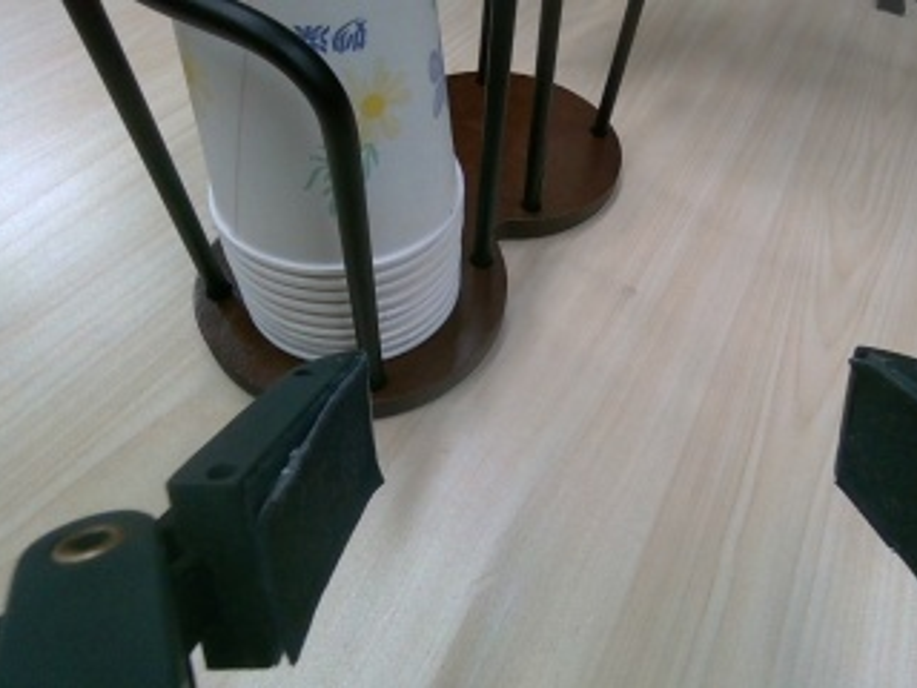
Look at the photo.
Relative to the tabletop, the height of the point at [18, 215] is 0.0 cm.
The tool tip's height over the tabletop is 9.1 cm.
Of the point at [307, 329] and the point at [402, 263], the point at [402, 263] is higher.
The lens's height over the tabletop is 18.3 cm.
